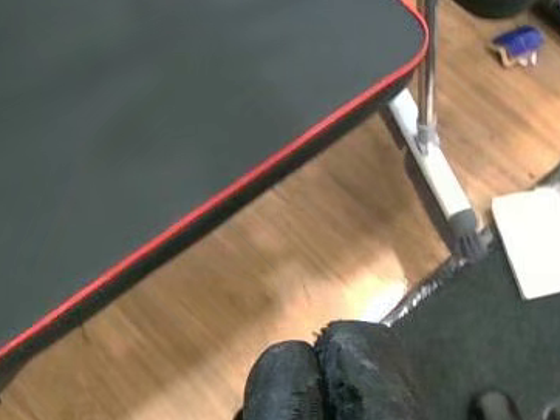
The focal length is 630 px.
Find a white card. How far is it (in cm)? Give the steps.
Location: (539, 244)
Endpoints: (522, 193), (557, 292)
Apparent size = sqrt((557 - 522)^2 + (292 - 193)^2) = 105 px
True size ≈ 14.3 cm
Distance from the camera = focal length * true size / apparent size = 630 * 14.3 / 105 = 85.8 cm
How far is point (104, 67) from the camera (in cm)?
41.4
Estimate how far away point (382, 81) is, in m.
0.41
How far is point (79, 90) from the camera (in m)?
0.41
